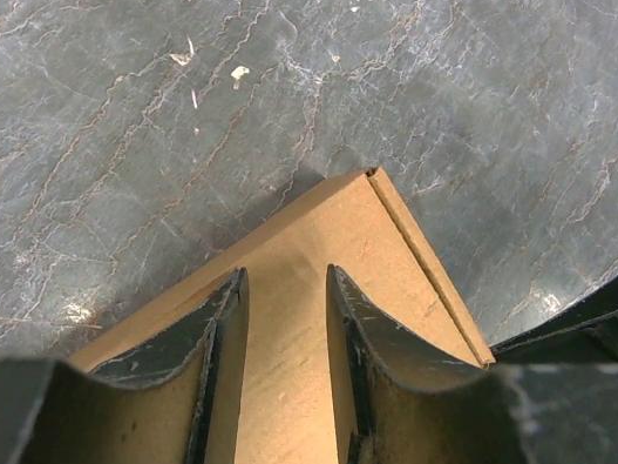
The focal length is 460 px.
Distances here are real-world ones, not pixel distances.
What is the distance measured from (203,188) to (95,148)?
4.6 cm

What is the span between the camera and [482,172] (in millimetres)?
241

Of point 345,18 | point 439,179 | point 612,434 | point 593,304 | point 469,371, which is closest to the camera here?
point 612,434

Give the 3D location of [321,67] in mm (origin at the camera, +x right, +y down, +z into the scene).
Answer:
(6, -76, 210)

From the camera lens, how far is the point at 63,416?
0.115 feet

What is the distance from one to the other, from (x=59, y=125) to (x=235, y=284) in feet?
0.361

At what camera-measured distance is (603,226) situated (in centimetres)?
27.0

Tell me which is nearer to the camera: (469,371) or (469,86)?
(469,371)

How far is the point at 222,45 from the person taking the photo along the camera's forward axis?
195 millimetres

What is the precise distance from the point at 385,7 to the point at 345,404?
19.0 cm

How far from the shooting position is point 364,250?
16.6cm

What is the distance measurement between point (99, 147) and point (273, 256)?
3.48 inches

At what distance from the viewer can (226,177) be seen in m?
0.199

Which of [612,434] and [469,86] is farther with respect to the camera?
[469,86]

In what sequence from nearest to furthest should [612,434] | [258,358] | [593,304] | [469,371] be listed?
[612,434]
[469,371]
[258,358]
[593,304]

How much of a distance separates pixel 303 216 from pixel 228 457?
82mm

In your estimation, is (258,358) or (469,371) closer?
(469,371)

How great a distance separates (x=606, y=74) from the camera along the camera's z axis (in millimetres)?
264

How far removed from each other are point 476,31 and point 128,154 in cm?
18.2

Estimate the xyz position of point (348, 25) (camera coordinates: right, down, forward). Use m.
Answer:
(0.019, -0.097, 0.213)

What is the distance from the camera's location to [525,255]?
0.832 feet

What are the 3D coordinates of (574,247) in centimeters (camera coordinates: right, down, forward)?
(15.0, 0.9, 26.4)

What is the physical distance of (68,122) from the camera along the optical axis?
0.583 ft
